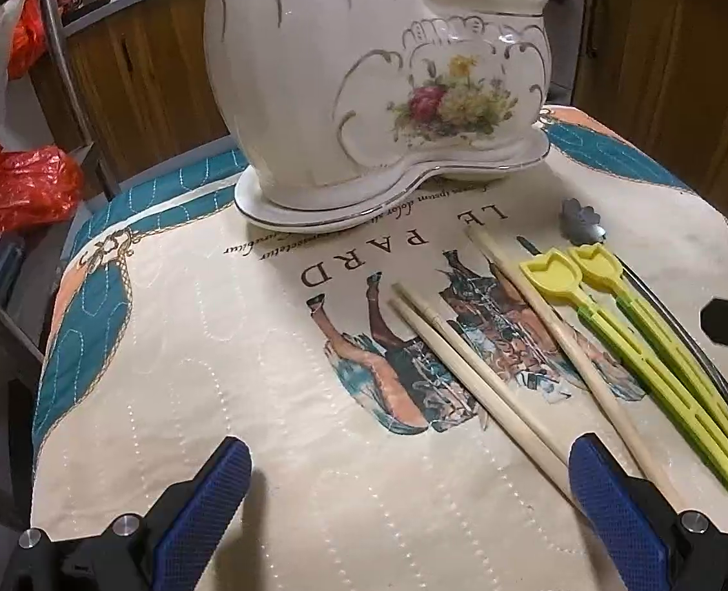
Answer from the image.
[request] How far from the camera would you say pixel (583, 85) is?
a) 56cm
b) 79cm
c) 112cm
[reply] a
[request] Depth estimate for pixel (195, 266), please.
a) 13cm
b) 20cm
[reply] b
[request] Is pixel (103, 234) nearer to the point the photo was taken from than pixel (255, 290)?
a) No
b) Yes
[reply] a
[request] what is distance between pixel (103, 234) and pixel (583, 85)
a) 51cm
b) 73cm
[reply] b
